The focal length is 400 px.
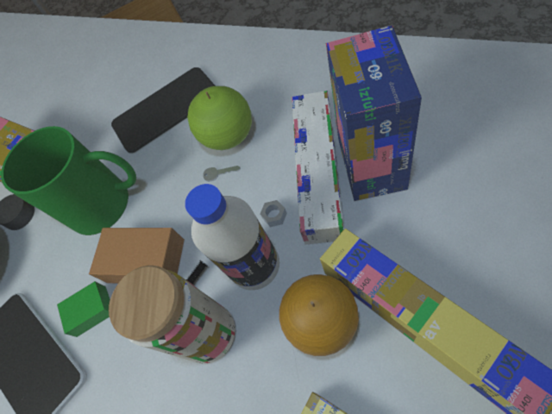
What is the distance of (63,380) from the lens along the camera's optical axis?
0.425 meters

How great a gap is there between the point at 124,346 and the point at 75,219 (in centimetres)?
15.9

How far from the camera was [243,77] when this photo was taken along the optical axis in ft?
1.917

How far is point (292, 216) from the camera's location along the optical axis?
0.465 m

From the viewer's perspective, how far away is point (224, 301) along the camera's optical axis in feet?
1.429

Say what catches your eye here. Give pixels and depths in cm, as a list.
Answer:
- jar (170, 316): 29.2 cm
- mug (77, 185): 44.3 cm
- cap (15, 212): 53.1 cm
- box (134, 251): 44.6 cm

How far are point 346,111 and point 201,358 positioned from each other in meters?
0.258

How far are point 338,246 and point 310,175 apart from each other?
0.094 metres

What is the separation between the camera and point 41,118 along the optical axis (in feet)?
2.097

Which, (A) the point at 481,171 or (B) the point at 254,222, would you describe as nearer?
(B) the point at 254,222

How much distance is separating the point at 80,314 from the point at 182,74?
0.363 metres

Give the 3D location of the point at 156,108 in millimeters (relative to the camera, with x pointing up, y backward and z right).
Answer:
(143, -582, -173)

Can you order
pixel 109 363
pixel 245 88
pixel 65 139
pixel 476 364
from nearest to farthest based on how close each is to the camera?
1. pixel 476 364
2. pixel 109 363
3. pixel 65 139
4. pixel 245 88

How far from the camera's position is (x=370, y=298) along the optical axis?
363 mm

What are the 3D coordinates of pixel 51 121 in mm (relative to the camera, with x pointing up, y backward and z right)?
(135, -631, -353)

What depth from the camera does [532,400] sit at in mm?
298

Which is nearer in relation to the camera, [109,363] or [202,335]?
[202,335]

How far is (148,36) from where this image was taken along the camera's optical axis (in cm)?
67.6
